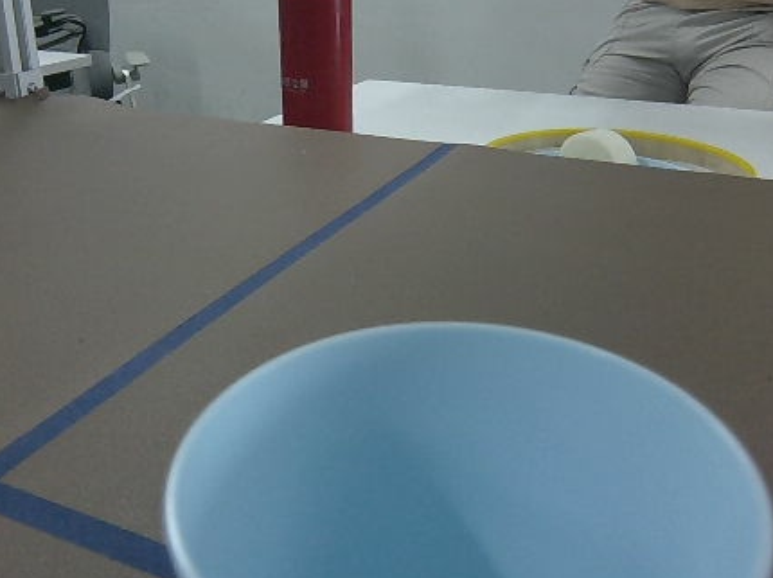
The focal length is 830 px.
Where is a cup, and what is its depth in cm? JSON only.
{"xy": [588, 544], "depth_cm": 15.5}
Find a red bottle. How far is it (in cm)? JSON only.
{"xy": [317, 70], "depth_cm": 72.2}
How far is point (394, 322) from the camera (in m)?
0.333
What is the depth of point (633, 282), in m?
0.364
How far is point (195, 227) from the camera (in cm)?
43.8
